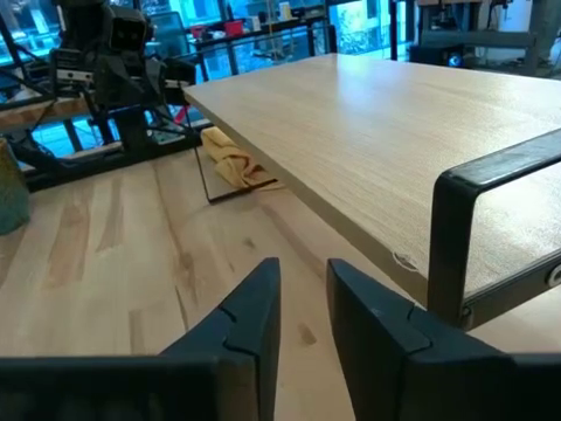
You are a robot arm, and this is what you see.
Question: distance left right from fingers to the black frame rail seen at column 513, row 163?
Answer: 0.043 m to the right, more or less.

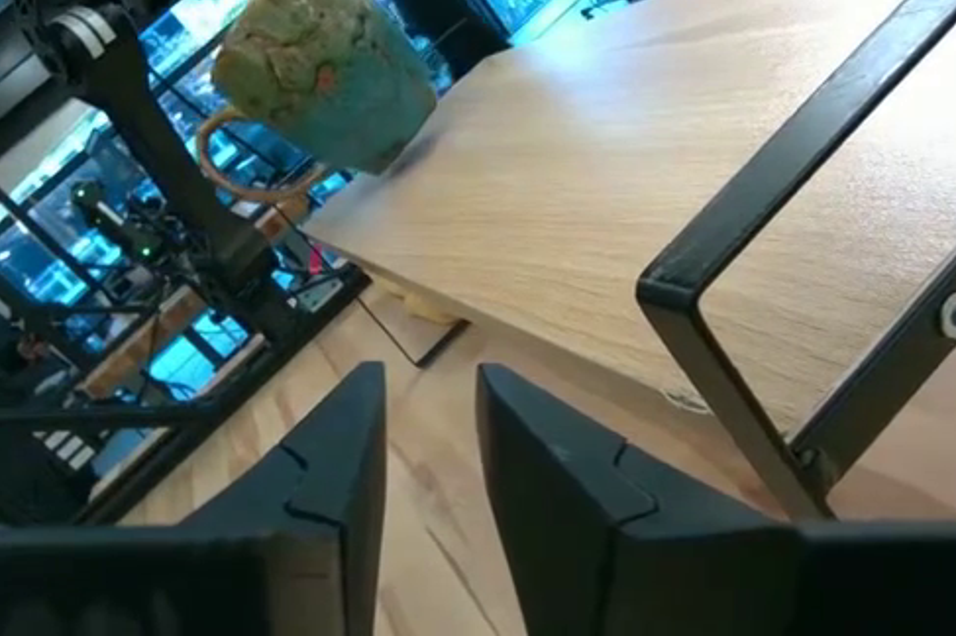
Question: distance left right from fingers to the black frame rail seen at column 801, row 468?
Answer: 0.051 m to the right, more or less.

